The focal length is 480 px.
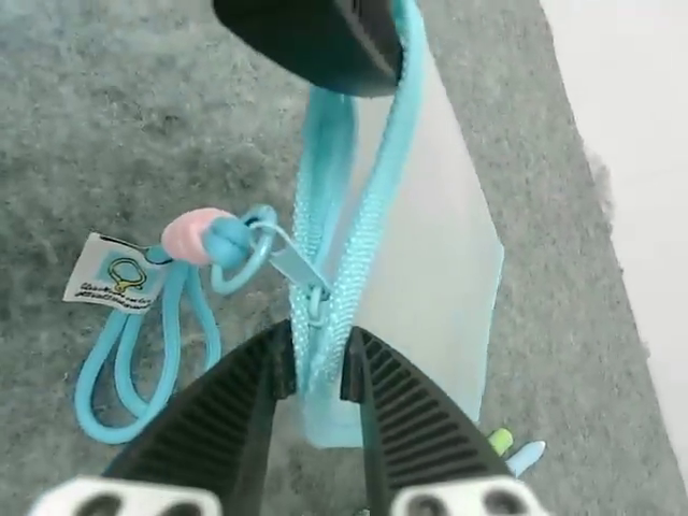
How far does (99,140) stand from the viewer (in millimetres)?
204

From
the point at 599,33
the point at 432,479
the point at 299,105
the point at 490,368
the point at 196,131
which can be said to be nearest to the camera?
the point at 432,479

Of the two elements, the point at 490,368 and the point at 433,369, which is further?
the point at 490,368

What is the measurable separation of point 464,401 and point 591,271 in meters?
0.209

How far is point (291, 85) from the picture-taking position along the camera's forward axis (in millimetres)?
271

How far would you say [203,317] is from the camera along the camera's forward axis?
0.212 meters

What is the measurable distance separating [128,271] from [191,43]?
12.0 centimetres

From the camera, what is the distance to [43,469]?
0.170 metres

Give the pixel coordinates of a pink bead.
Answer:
(192, 237)

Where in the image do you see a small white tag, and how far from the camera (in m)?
(114, 283), 0.194 m

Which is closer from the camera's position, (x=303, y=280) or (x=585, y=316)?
(x=303, y=280)

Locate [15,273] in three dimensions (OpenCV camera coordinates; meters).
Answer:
(-0.124, 0.005, 0.178)

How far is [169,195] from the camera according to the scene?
0.217m

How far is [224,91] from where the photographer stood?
24.5 cm

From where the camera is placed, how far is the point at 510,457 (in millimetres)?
308

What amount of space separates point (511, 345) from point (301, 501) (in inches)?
7.15

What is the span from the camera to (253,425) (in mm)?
94

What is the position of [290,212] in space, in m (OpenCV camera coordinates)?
(-0.033, -0.024, 0.252)

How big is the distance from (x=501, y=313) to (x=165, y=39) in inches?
10.28
